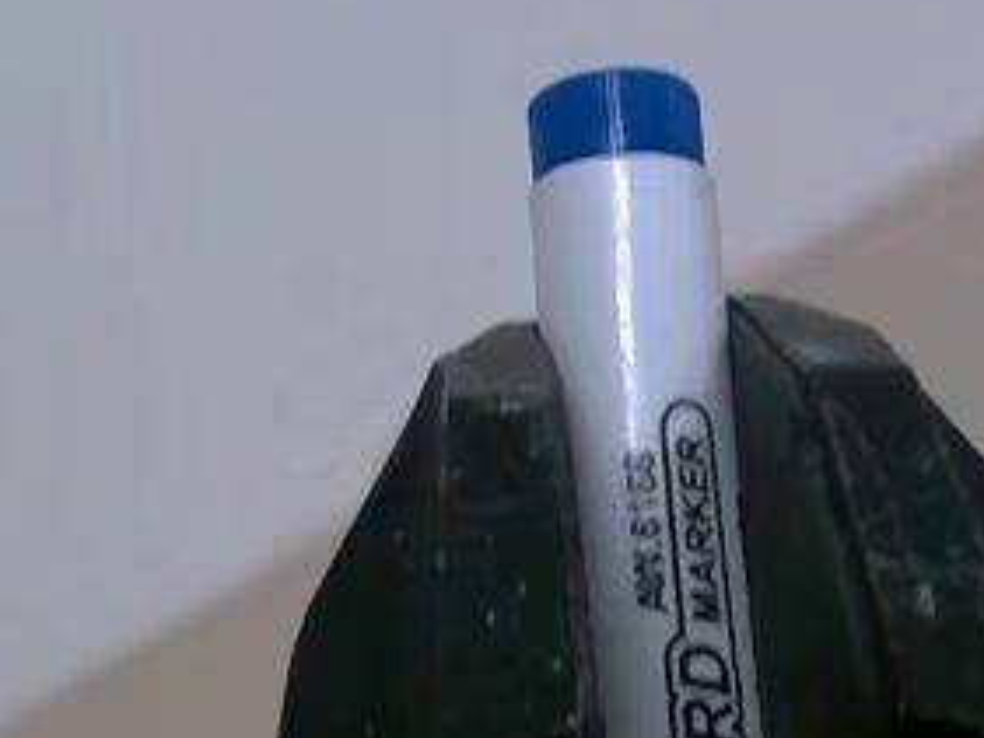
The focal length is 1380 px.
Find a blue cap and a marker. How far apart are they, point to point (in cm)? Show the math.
Blue cap: pixel (604, 113), depth ≈ 10.2 cm
Marker: pixel (632, 320), depth ≈ 9.3 cm
Offset in the image plane ≈ 1.5 cm
Depth offset = 10.2 - 9.3 = 0.9 cm
Total distance = √(offset in the image plane² + depth offset²) = √(1.5² + 0.9²) = 1.7 cm
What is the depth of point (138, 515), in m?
0.543
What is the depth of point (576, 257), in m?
0.097
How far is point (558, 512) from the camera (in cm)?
7.1
